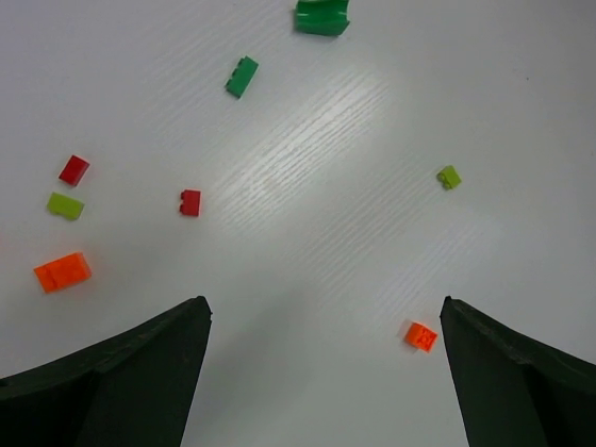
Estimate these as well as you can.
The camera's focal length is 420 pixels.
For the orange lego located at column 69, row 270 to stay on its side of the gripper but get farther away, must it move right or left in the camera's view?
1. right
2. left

2

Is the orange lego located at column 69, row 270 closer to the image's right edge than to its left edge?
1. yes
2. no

2

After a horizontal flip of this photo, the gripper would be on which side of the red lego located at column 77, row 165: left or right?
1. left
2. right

1

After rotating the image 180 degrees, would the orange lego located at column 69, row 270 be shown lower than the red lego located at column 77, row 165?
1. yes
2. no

2

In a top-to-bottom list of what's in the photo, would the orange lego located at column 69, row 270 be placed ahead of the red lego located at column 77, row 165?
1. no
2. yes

1

